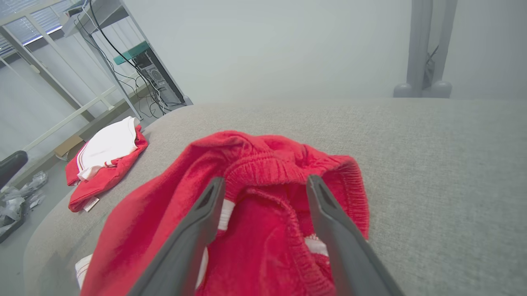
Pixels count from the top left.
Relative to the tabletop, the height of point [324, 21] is 5.4 centimetres.
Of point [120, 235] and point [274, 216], point [274, 216] is lower.
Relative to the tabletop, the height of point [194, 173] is 8.7 centimetres.
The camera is 15.2 centimetres above the tabletop.
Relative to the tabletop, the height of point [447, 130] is 0.0 centimetres.
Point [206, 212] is 9.6 centimetres above the tabletop.
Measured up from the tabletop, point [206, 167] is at 8.6 centimetres.
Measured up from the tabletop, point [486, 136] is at 0.0 centimetres.
